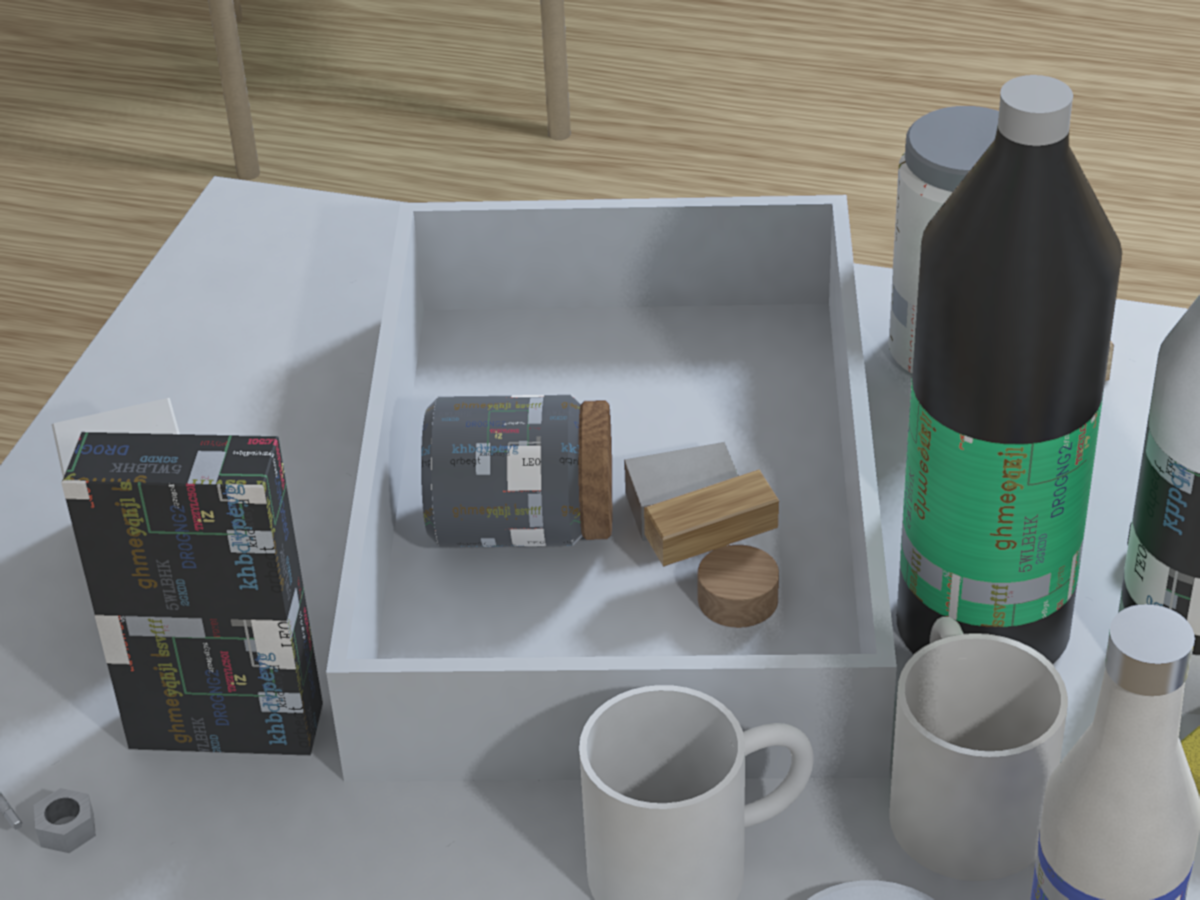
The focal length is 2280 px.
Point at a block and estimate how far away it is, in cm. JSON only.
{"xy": [711, 517], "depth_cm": 115.7}
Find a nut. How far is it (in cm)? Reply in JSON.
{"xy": [59, 810], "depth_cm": 107.7}
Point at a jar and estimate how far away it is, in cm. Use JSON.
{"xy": [516, 471], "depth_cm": 115.5}
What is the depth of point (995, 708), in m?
1.058
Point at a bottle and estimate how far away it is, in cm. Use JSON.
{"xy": [1007, 385], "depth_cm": 100.3}
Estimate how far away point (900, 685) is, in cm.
101.2
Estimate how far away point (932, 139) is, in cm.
123.1
